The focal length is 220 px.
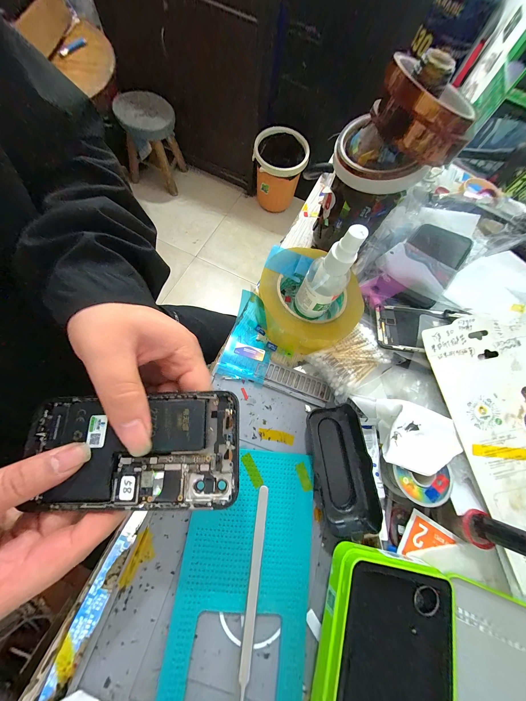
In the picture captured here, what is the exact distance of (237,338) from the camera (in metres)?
0.274

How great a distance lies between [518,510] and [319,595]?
192 mm

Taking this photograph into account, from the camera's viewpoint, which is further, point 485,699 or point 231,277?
point 231,277

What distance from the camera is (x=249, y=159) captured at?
1143 millimetres

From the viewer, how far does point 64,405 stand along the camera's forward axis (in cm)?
15.9

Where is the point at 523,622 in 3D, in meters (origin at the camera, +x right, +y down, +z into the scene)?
(0.204, 0.213, 0.174)

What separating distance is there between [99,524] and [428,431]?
27.2 cm

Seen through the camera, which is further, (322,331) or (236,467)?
(322,331)

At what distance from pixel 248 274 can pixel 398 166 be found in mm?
1038

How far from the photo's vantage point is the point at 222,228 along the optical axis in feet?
4.201

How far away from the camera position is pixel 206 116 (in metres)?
1.119

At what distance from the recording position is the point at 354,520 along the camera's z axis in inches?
8.13

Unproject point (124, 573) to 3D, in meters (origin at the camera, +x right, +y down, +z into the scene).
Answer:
(-0.115, 0.185, 0.185)

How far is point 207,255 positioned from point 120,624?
50.60 inches

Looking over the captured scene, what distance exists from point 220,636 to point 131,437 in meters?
0.195

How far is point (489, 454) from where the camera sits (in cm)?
20.8

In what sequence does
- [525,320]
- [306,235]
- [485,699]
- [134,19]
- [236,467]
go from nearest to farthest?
[236,467], [485,699], [525,320], [306,235], [134,19]

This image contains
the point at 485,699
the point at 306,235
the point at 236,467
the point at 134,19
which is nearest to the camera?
the point at 236,467

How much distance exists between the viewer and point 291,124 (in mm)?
1085

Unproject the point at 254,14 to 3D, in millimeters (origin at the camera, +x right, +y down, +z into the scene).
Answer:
(-33, -1280, 849)

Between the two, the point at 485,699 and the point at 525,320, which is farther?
the point at 525,320

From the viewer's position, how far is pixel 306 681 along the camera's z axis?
178mm

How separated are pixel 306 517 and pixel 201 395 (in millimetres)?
164
